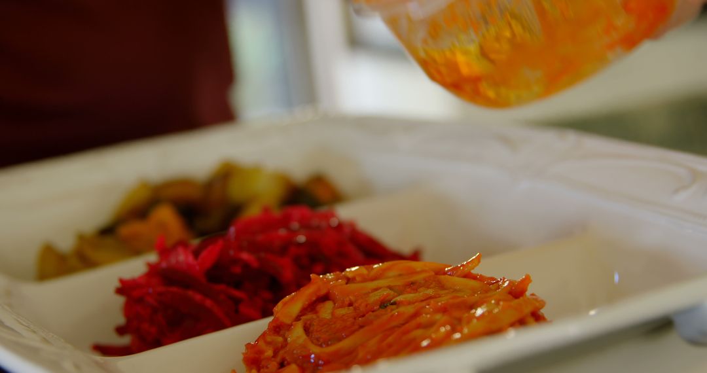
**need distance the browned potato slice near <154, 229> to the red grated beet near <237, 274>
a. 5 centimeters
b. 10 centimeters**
b.

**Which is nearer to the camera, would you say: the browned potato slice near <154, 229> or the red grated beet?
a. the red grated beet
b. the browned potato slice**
a.

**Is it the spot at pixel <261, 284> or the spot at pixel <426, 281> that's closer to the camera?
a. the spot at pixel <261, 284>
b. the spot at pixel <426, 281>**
b.

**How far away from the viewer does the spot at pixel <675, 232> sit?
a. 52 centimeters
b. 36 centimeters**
b.

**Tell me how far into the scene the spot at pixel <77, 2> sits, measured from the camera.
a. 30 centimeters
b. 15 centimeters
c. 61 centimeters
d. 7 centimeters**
c.

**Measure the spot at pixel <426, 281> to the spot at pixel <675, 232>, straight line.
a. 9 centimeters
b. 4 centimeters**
a.

